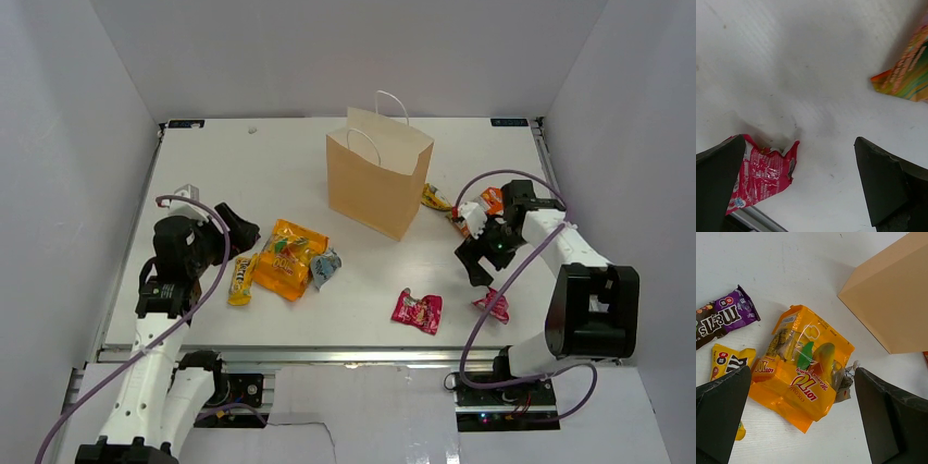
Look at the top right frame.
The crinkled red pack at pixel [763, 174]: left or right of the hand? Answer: left
